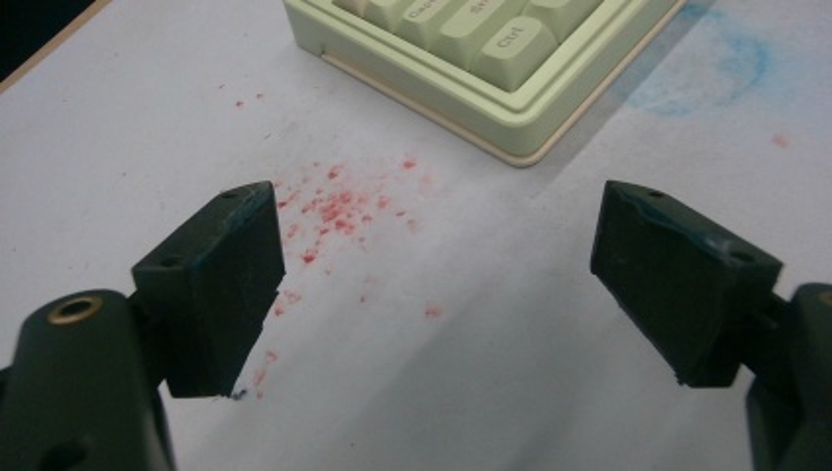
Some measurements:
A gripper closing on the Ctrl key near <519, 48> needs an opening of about 0.9 inches.
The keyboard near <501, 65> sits 5.0 inches from the camera.
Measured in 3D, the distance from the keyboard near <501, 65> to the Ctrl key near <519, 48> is 0.3 inches.
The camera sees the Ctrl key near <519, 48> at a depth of 5.0 inches.
